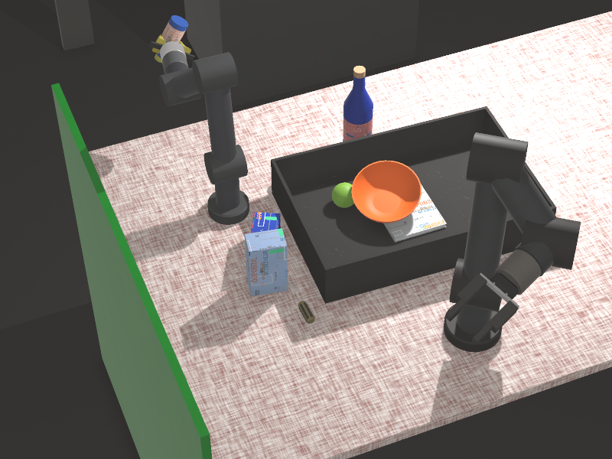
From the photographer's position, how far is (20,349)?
4207mm

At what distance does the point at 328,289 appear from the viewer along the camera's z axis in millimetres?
3152

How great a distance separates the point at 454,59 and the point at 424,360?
1105 millimetres

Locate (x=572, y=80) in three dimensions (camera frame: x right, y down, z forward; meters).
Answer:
(0.753, -0.420, 3.752)

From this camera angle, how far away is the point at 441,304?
318.0 cm

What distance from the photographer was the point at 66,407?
405.0cm

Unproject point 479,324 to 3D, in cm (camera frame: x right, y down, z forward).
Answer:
(39.7, 21.8, 304.8)

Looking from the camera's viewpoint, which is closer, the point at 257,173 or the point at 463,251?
the point at 463,251

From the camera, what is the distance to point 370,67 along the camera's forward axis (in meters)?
5.139

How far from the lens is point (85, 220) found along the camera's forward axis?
3514mm

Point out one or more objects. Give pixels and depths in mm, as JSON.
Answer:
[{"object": "screwdriver", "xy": [304, 309], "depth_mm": 3145}, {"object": "box", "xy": [266, 262], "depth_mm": 3124}]

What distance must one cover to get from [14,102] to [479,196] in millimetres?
2675

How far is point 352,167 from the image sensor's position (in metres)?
3.471

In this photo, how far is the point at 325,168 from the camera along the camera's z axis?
11.281 ft

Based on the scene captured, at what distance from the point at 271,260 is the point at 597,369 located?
797 millimetres

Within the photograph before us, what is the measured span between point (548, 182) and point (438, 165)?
290mm

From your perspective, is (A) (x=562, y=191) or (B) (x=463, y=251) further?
(A) (x=562, y=191)
